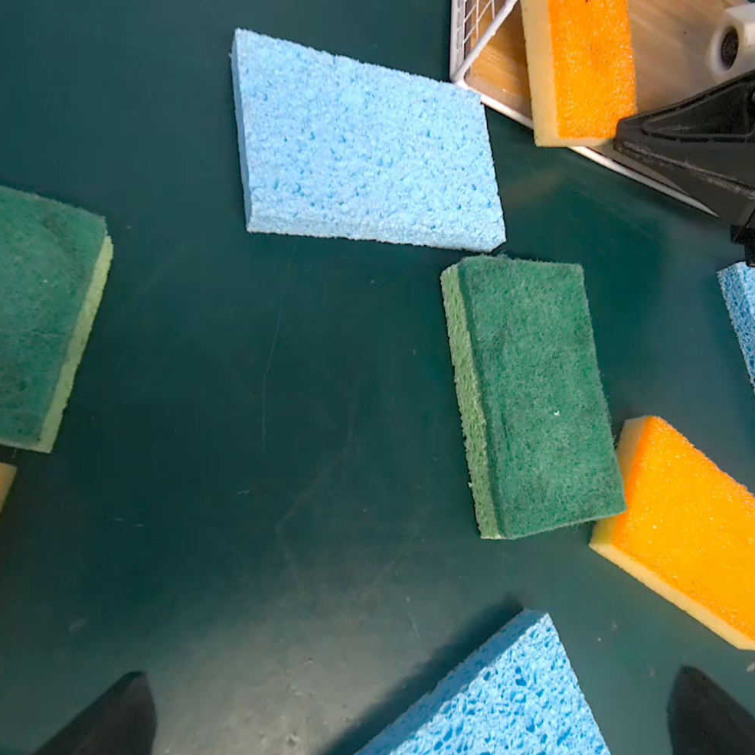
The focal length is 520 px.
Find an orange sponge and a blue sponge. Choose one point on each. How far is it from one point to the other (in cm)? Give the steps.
Orange sponge: at (693, 538), depth ≈ 25.1 cm
Blue sponge: at (367, 149), depth ≈ 21.7 cm
Gap across the image ≈ 22.6 cm
Depth gap = 25.1 - 21.7 = 3.4 cm
Straight-line distance = √(gap across the image² + depth gap²) = √(22.6² + 3.4²) = 22.9 cm
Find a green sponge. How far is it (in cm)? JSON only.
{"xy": [535, 414], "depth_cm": 22.0}
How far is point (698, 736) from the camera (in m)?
0.082
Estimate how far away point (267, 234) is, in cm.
20.5
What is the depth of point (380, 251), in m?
0.226
